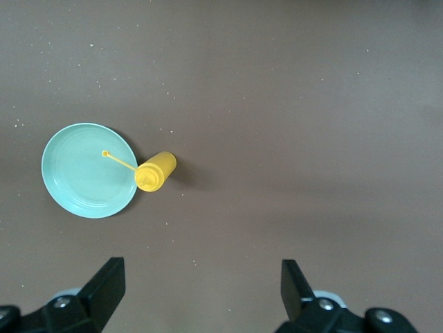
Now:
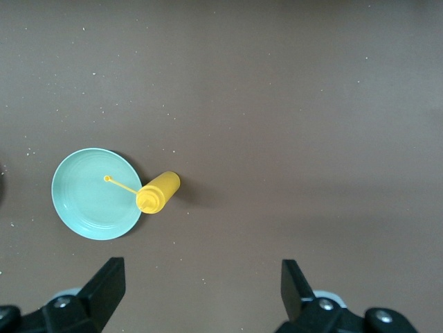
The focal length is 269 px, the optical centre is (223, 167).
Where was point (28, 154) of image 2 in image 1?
[16, 125]
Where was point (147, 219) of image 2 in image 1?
[140, 199]
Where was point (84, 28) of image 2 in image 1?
out of view
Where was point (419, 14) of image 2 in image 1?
[420, 11]
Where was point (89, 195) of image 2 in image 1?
[81, 171]
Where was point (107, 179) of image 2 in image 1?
[105, 154]
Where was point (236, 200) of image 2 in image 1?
[231, 183]
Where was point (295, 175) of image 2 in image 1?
[290, 162]
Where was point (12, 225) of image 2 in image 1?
out of view
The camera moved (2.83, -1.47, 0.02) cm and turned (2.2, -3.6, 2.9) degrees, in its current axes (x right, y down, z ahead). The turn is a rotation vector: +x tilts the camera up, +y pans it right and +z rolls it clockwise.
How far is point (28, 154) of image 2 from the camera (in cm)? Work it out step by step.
In image 1: (16, 125)
Lens distortion: small
With the camera's turn undone = (16, 125) rotated by (-2.2, 3.6, -2.9) degrees = (41, 147)
Disparity in x = 41 − 28 = 13 px
Pixels from centre = 41 − 223 = -182 px
Depth = (focal length × move right − pixels from centre × move ahead) ÷ disparity = (269 × 2.83 − (-182) × 0.02) ÷ 13 = (761.27 − (-3.64)) ÷ 13 = 764.91 ÷ 13 = 58.8 cm
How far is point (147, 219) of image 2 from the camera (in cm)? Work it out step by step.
In image 1: (140, 199)
Lens distortion: small
With the camera's turn undone = (140, 199) rotated by (-2.2, 3.6, -2.9) degrees = (160, 213)
Disparity in x = 160 − 147 = 13 px
Pixels from centre = 160 − 223 = -63 px
Depth = (focal length × move right − pixels from centre × move ahead) ÷ disparity = (269 × 2.83 − (-63) × 0.02) ÷ 13 = (761.27 − (-1.26)) ÷ 13 = 762.53 ÷ 13 = 58.7 cm
